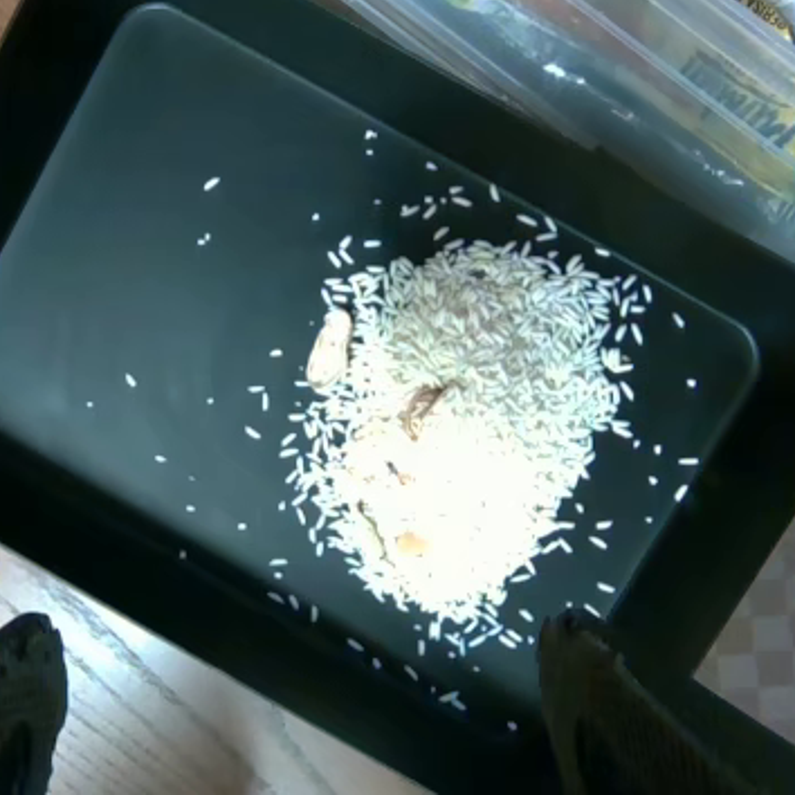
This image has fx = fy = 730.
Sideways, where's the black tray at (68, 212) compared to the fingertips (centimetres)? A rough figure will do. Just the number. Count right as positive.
-8
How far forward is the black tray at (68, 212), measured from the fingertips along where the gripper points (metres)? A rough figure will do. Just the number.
0.19
